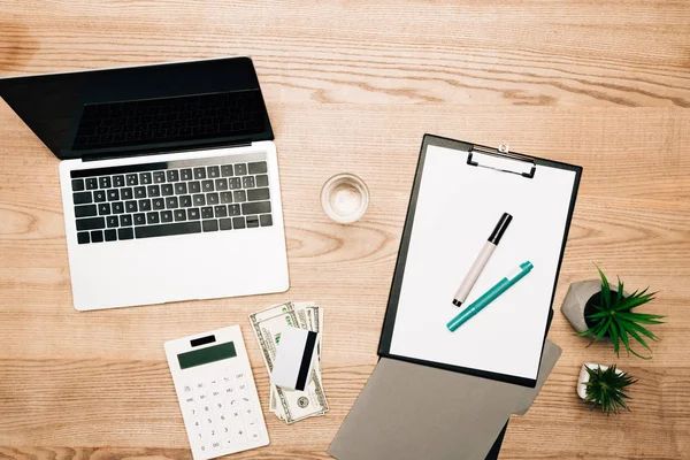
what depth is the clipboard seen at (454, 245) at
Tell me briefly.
The clipboard seen at (454, 245) has a depth from the camera of 106.8 cm.
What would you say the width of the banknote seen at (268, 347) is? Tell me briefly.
The estimated width of the banknote seen at (268, 347) is 7.5 cm.
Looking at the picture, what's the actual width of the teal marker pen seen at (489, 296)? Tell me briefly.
The physical width of the teal marker pen seen at (489, 296) comes out to 1.5 cm.
